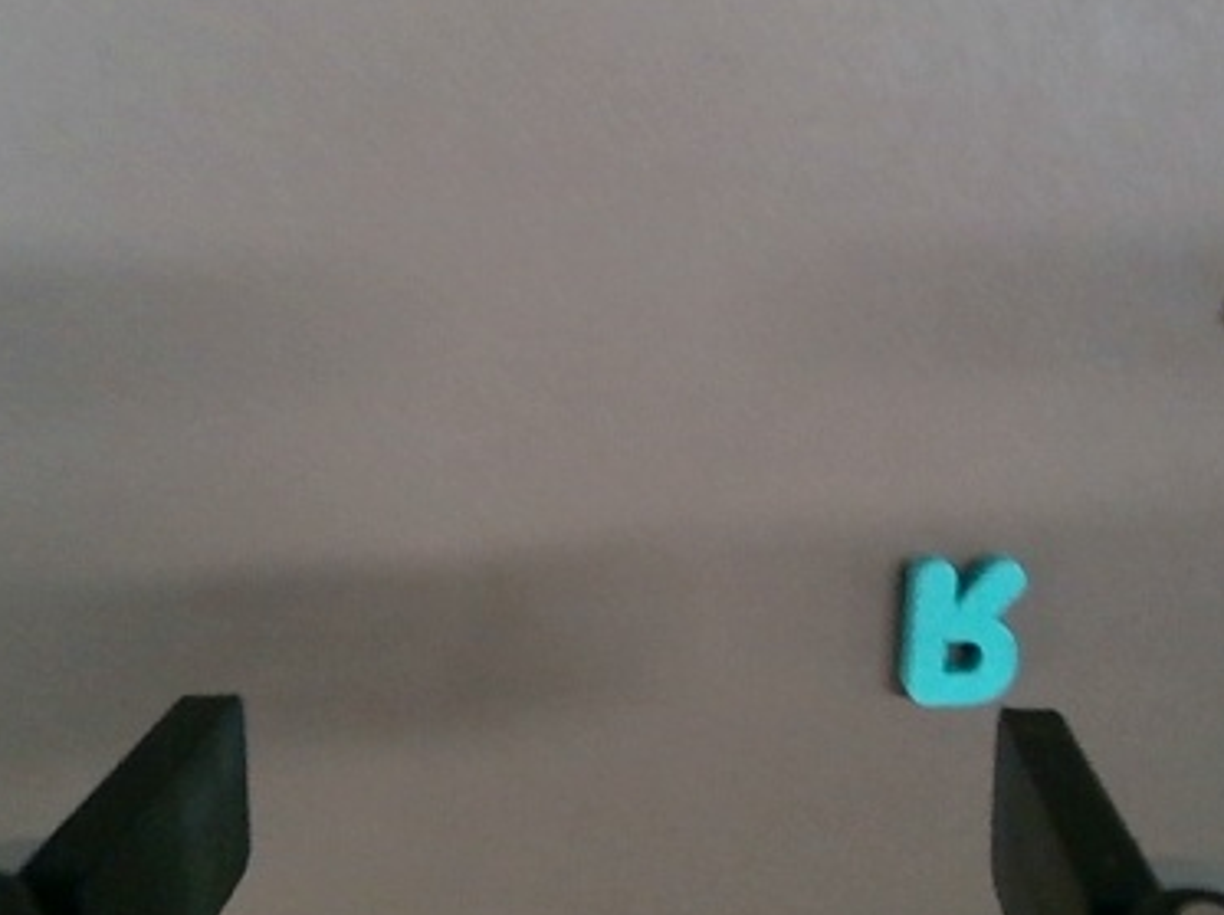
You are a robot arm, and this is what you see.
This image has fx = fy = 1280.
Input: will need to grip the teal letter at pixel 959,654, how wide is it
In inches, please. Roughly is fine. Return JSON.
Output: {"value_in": 1}
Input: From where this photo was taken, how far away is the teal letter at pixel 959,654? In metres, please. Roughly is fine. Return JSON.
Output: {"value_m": 0.29}
